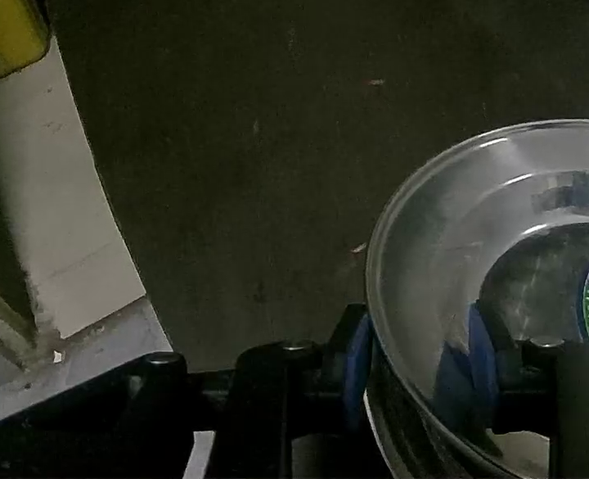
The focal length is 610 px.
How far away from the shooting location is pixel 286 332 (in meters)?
0.223

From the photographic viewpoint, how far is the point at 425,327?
152 millimetres

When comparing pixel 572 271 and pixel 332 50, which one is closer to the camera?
pixel 572 271

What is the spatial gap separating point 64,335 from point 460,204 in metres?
1.055

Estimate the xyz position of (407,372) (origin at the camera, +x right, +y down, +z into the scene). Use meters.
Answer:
(0.025, 0.031, 0.135)

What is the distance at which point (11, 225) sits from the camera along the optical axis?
1.241 meters

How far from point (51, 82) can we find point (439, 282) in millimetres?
1534

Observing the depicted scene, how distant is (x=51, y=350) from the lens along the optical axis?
3.526 feet

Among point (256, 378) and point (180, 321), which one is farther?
point (180, 321)

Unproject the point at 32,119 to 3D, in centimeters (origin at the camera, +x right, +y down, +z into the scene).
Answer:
(-66.6, -27.2, 141.0)

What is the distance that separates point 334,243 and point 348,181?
31mm

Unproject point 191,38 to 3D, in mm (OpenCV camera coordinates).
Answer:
(-60, -109, 326)

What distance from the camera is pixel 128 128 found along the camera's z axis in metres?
0.293

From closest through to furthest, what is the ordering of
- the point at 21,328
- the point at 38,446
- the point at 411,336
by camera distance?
the point at 38,446 < the point at 411,336 < the point at 21,328

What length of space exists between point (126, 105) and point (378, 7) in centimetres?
14.7

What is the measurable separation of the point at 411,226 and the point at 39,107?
1.472 m

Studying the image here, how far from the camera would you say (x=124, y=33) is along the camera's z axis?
0.339m

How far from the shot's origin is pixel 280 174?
0.263 m

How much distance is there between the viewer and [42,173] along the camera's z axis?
131.0 centimetres

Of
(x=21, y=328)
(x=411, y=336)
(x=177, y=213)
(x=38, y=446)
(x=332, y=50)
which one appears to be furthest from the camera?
(x=21, y=328)

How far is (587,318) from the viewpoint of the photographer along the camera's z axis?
155 millimetres

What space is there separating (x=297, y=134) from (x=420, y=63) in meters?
0.074

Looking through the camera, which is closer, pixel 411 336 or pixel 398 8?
pixel 411 336
